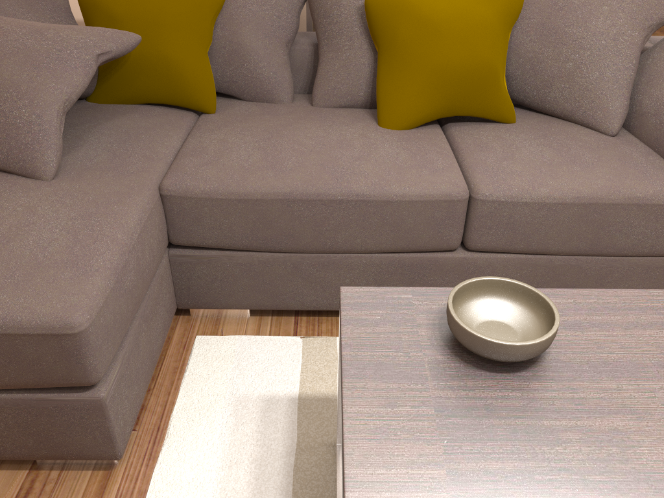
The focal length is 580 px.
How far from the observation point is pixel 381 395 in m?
1.06

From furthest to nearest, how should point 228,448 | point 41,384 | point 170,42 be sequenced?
point 170,42
point 228,448
point 41,384

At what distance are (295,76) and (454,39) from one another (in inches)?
31.2

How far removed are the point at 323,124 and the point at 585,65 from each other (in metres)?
0.99

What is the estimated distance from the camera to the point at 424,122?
7.23 feet

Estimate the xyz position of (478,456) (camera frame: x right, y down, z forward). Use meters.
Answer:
(0.24, 0.34, 0.95)

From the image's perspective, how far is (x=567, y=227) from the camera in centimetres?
187

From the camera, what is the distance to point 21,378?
1.36m

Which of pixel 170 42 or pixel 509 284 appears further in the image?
pixel 170 42

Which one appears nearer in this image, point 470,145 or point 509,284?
point 509,284

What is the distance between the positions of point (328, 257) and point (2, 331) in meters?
1.00

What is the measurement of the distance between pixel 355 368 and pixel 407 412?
0.46ft

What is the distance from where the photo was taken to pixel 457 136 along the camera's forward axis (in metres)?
2.18

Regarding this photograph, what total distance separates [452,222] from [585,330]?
0.71 metres

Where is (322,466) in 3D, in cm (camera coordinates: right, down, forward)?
(-3, 60, 157)

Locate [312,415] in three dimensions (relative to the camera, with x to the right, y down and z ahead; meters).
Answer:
(-0.06, 0.50, 1.72)

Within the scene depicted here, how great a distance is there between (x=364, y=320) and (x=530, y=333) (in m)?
0.35

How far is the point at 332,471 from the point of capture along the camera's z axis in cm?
156

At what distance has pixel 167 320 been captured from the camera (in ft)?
6.39

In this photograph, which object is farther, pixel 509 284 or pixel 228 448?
pixel 228 448

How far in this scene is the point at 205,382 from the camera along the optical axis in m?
1.84

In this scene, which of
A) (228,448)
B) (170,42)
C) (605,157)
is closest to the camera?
(228,448)

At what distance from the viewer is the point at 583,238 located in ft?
6.22
